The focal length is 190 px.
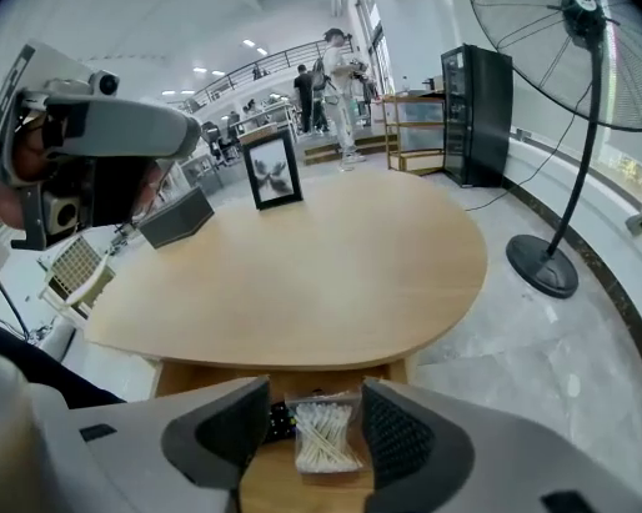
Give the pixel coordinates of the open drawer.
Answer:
[305, 499]

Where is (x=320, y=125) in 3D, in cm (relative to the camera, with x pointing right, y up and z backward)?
(-1.2, 322.6, -421.1)

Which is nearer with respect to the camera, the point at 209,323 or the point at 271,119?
the point at 209,323

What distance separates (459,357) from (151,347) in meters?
0.763

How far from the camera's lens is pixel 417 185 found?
1.213 ft

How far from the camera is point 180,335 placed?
202 mm

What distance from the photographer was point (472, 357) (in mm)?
445

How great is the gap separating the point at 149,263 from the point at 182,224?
16.2 centimetres

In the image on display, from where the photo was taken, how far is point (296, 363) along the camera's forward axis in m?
0.148

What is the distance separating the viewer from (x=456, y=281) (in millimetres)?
174

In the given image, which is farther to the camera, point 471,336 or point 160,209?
point 471,336

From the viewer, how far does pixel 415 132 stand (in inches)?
74.84

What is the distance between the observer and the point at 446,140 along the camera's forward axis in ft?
4.548

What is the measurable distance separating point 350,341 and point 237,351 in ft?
0.383

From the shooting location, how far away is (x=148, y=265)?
0.423 m

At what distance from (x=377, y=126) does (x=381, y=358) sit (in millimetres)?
3589

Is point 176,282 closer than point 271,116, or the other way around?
point 176,282

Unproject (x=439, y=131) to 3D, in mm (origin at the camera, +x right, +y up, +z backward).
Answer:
(1366, 1511, -1832)
